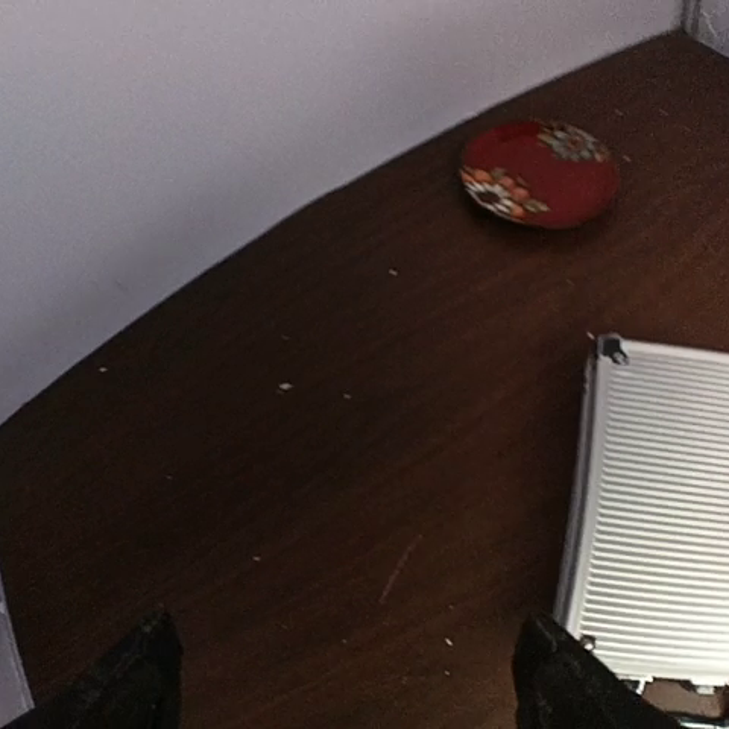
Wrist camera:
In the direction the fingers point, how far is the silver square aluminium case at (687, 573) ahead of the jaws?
Approximately 100 millimetres.

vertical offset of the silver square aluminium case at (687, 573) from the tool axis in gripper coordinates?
Down by 103 millimetres.

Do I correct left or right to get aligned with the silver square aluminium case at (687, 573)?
Right.

